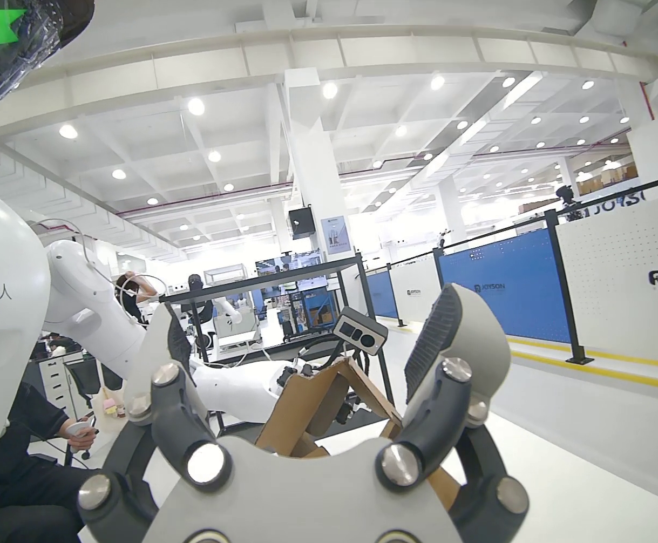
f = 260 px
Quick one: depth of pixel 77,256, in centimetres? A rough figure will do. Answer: 36cm.
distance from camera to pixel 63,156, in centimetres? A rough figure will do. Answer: 358cm.
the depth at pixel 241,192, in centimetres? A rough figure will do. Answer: 562cm.
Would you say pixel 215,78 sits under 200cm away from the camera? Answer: No.
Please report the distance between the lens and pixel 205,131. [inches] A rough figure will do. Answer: 159in.
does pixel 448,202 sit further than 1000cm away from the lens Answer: No.
